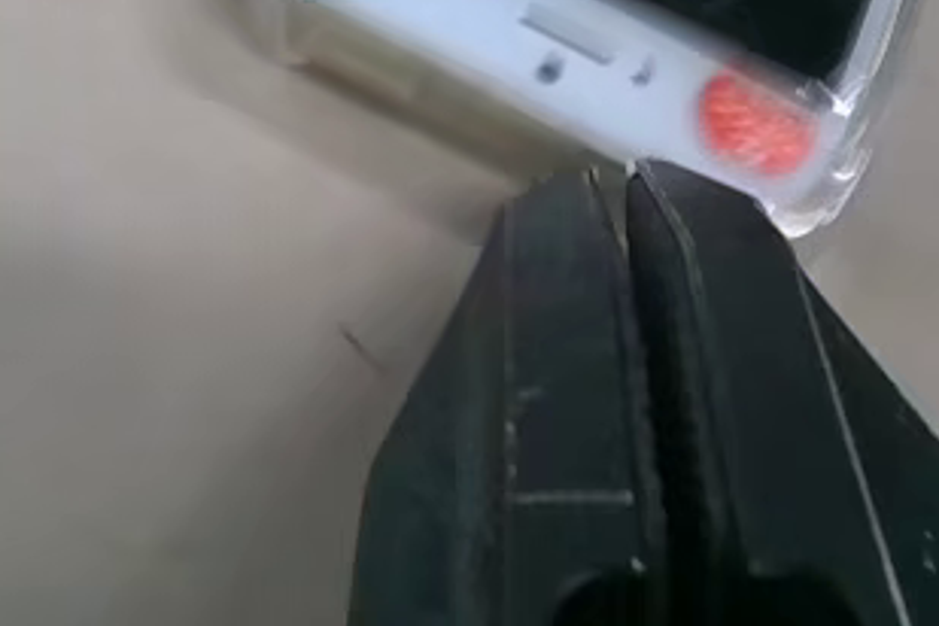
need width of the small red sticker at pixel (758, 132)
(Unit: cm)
1.1 cm.
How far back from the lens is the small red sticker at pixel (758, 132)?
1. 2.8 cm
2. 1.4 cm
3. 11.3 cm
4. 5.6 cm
3
